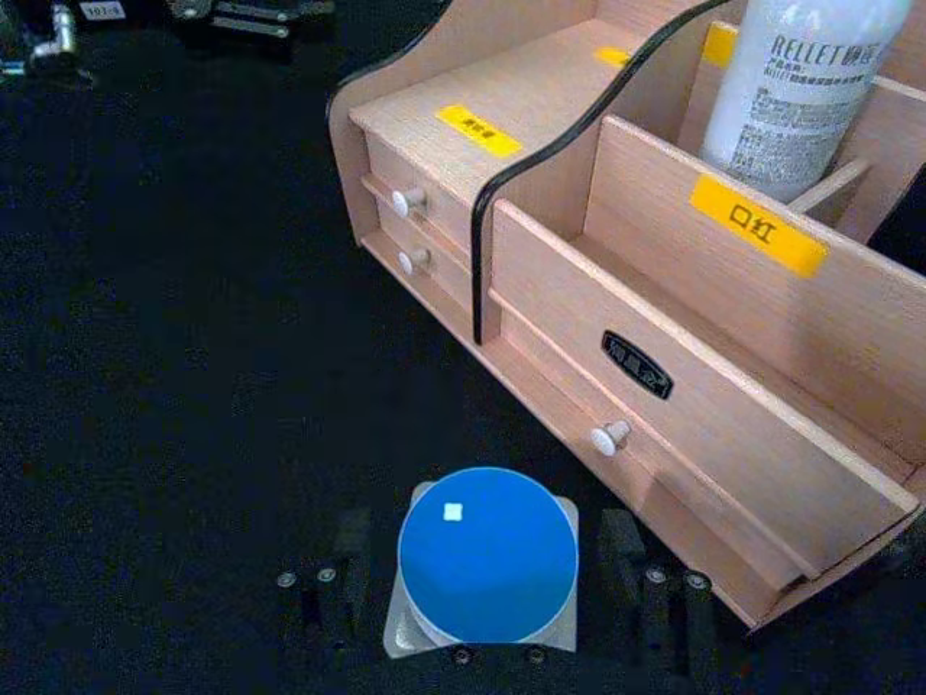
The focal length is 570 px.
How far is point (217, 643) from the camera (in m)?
0.21
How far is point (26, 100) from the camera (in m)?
0.47
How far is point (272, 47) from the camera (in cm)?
28.4
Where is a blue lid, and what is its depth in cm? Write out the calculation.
Pixel: (488, 556)
Endpoints: (398, 555), (578, 555)
Apparent size = 578 - 398 = 180 px
Physical size ≈ 5.3 cm
Distance from the camera = focal length · physical size / apparent size = 570 · 5.3 / 180 = 16.8 cm
